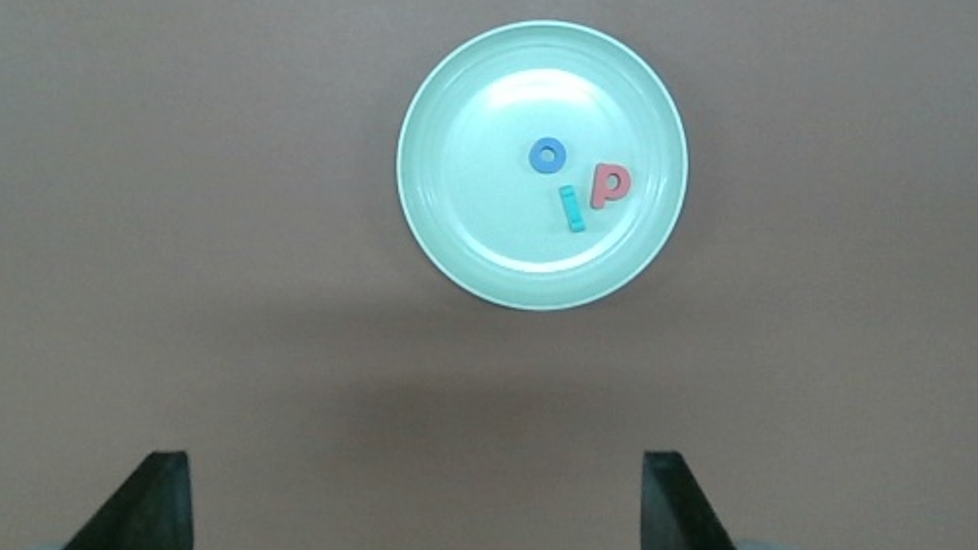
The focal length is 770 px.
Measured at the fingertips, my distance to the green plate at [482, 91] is 39 cm.
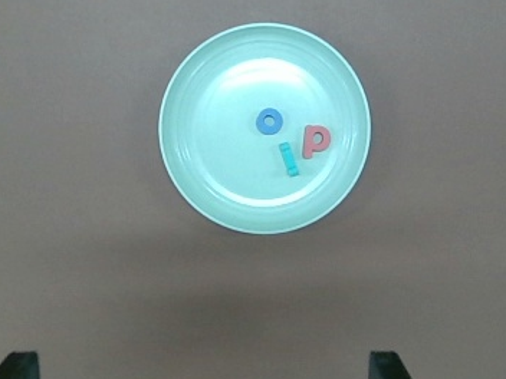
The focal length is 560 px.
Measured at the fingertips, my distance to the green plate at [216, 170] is 38 cm.
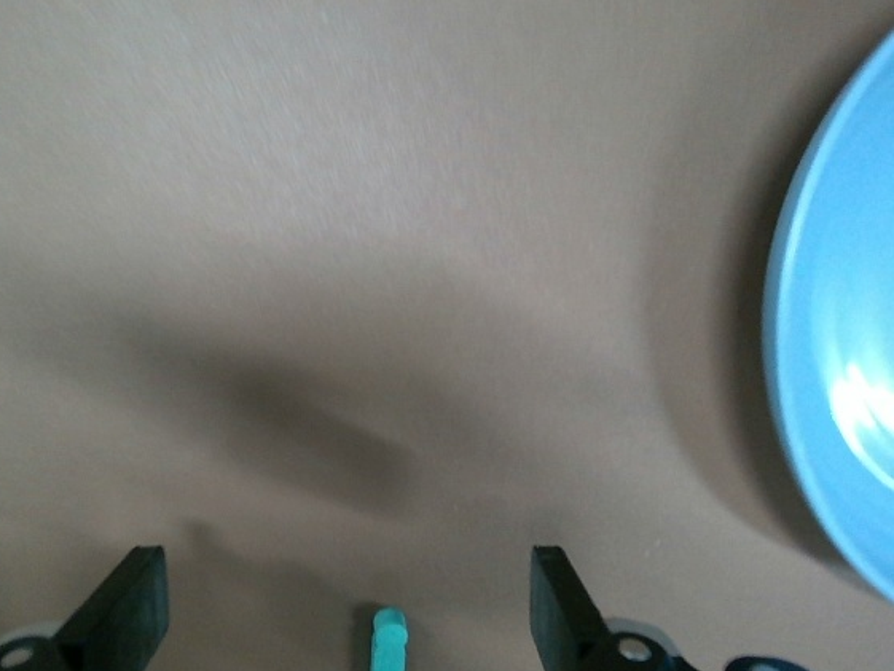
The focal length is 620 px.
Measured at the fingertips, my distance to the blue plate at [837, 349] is 15 cm.
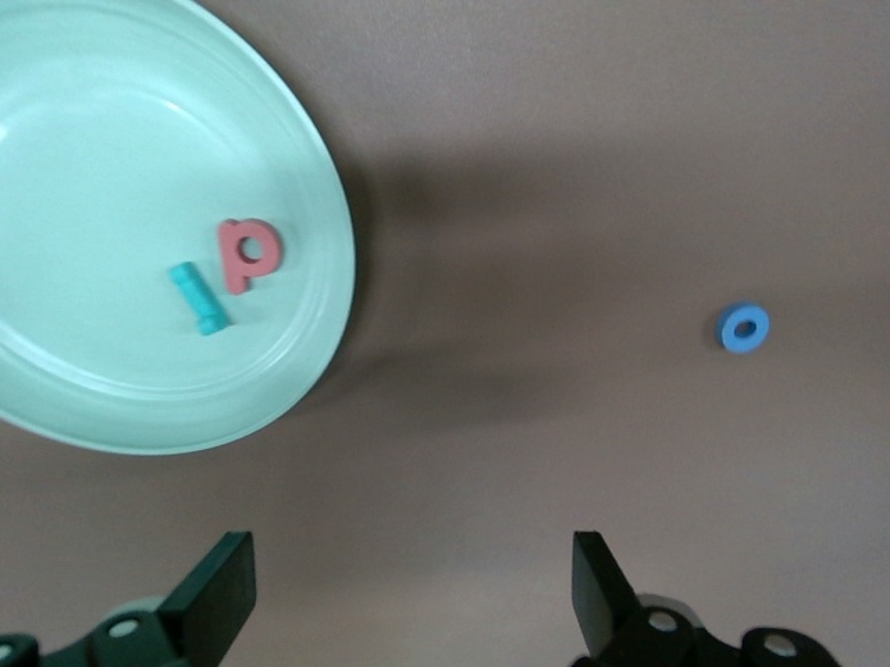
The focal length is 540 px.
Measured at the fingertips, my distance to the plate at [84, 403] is 18 cm.
